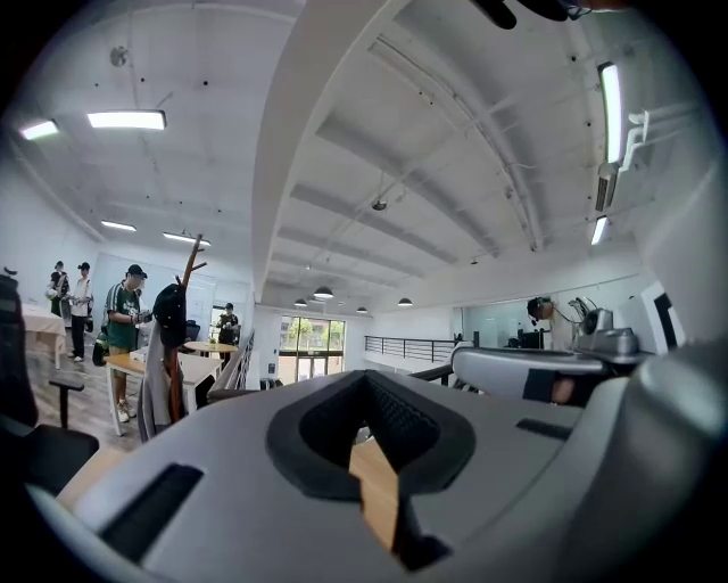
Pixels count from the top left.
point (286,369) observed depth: 21.0 ft
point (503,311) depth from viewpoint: 16.0 ft
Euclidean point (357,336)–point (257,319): 14.0 ft
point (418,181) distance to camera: 7.8 ft
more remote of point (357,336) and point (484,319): point (357,336)
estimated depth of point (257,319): 19.3 ft
